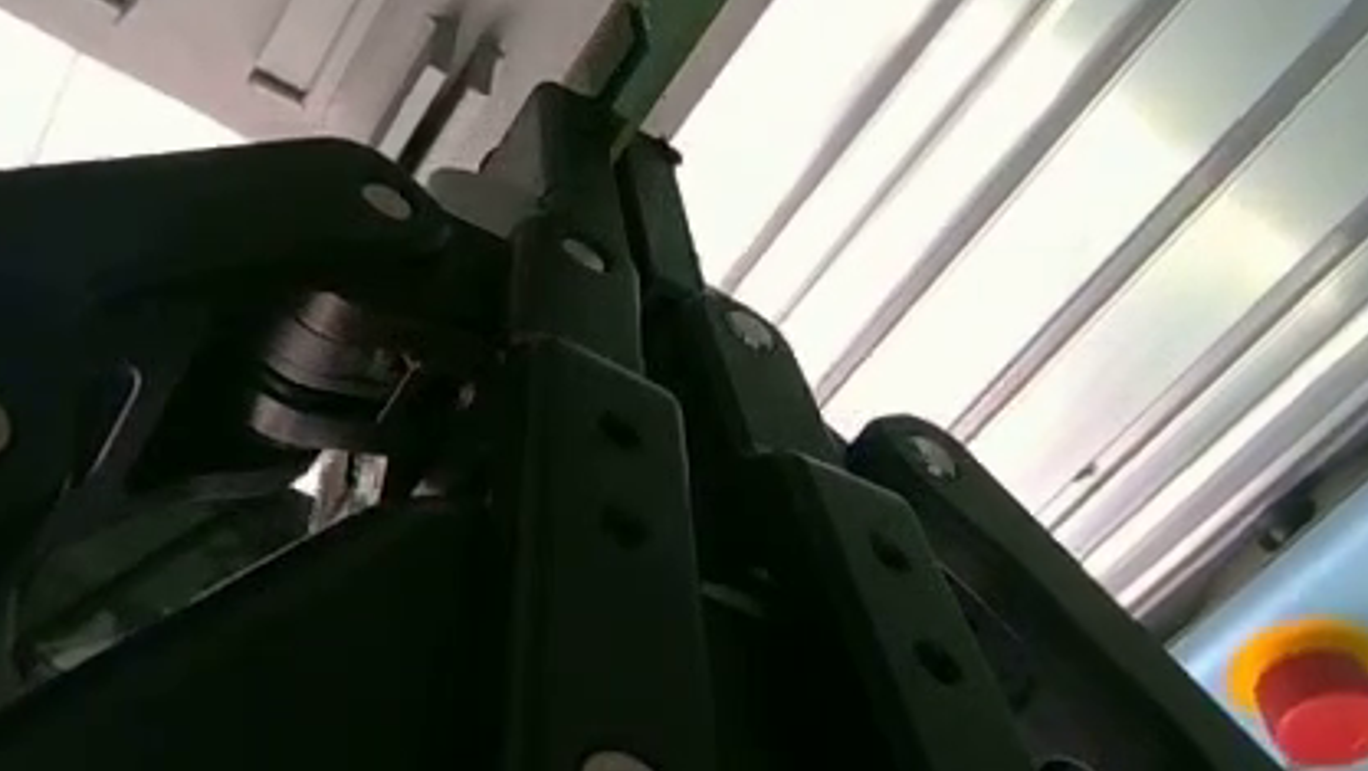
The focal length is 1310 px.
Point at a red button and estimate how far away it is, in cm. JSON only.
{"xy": [1326, 710], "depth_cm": 31.2}
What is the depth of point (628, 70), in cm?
16.5
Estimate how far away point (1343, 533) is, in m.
0.313
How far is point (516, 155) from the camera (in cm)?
15.3
